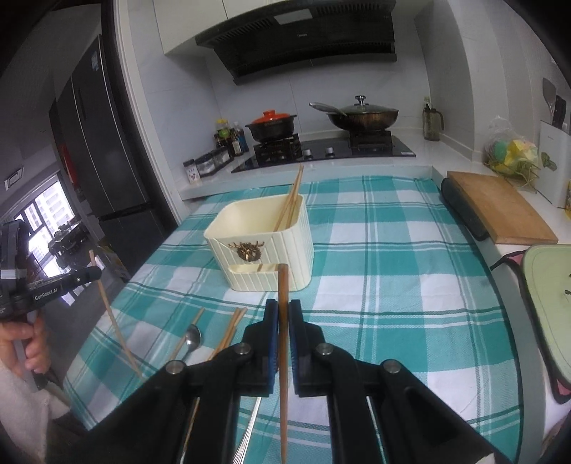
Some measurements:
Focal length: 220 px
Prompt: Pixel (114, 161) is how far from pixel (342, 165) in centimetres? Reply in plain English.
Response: It comes to 109.5 centimeters.

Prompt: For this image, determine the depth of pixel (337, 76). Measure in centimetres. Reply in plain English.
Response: It's 87.7 centimeters away.

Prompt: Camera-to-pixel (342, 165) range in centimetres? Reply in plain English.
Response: It's 67.7 centimeters away.

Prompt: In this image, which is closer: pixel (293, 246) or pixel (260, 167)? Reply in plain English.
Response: Pixel (293, 246).

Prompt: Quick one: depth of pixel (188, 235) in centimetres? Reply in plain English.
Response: 64.0 centimeters, roughly.

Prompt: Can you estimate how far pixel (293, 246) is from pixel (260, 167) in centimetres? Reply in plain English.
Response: I get 62.8 centimeters.

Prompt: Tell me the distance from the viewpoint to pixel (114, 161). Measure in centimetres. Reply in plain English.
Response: Looks like 82.8 centimeters.

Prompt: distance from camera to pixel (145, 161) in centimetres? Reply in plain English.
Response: Estimated at 76.6 centimeters.

